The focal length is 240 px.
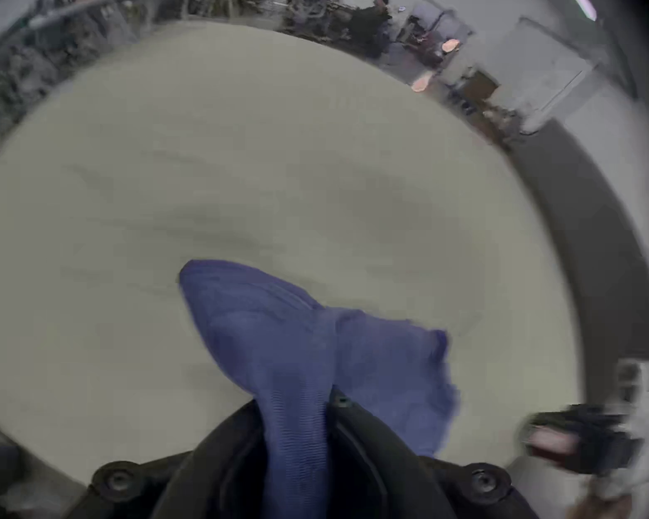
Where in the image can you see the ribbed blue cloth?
[288,331]

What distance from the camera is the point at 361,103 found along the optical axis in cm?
55.7

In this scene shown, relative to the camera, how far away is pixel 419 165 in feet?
1.648

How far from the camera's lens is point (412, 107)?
2.452ft

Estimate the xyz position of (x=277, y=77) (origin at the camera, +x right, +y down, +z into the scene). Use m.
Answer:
(-0.104, -0.464, 0.478)

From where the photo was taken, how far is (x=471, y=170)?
677 millimetres

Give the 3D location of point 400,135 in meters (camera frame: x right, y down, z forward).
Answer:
(0.202, -0.322, 0.547)

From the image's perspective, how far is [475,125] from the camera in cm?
359.5

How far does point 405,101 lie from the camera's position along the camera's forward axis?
0.756m

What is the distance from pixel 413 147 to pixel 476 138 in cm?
85.1

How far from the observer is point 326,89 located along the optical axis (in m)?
0.529

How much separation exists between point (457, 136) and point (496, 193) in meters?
0.295

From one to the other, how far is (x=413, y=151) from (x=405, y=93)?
558 mm

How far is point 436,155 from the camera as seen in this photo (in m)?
0.589

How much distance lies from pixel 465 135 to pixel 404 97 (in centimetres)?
37.2
